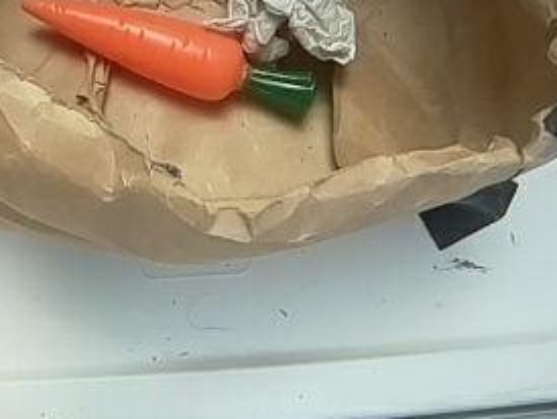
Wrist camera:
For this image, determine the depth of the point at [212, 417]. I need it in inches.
It's 10.9 inches away.

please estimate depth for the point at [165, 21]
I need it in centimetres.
Maybe 27.7 centimetres.

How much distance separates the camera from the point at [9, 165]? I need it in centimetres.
Looks like 16.8 centimetres.

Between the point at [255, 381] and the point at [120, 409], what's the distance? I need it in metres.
About 0.057 metres.

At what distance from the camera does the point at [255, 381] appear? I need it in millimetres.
281 millimetres or so.

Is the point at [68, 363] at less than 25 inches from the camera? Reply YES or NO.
YES

